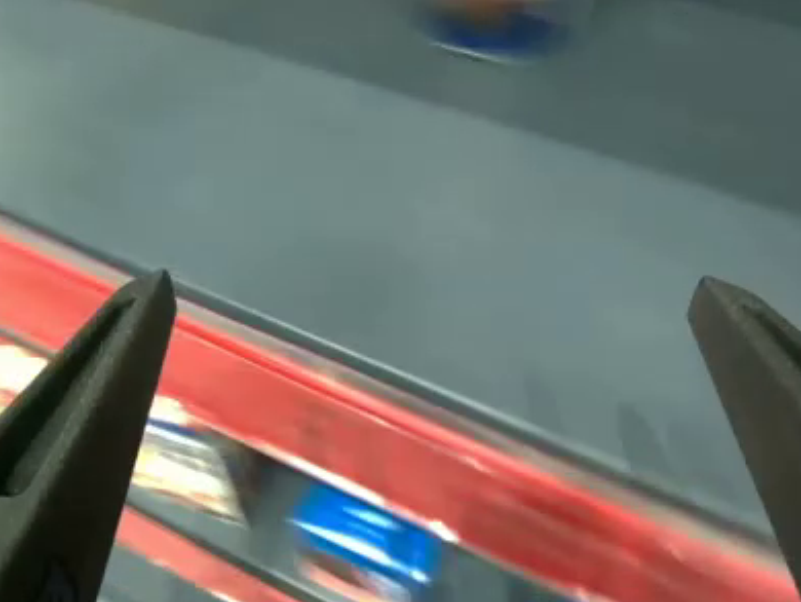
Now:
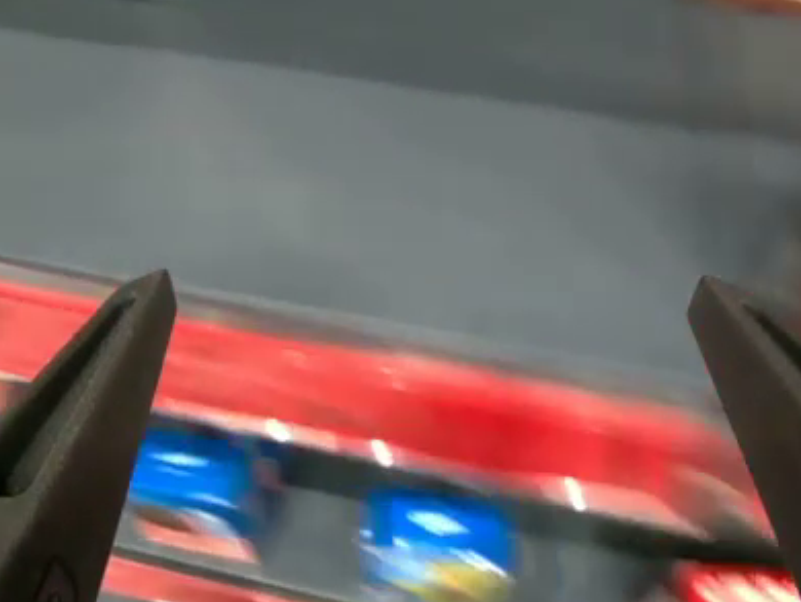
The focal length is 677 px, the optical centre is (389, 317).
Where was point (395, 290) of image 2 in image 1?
hidden
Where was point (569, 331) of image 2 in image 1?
out of view
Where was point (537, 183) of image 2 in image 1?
out of view
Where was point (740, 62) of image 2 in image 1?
out of view
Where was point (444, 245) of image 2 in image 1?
out of view
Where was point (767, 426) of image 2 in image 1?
on the gripper
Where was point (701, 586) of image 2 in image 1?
out of view
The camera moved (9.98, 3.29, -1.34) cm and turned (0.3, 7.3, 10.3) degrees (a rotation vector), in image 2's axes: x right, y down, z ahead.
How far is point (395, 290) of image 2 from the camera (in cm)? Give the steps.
In image 1: hidden, so can't triangulate
Depth by eye ≈ 25.0 cm
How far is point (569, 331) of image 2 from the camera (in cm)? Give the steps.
In image 1: out of view, so can't triangulate
Depth by eye ≈ 24.3 cm
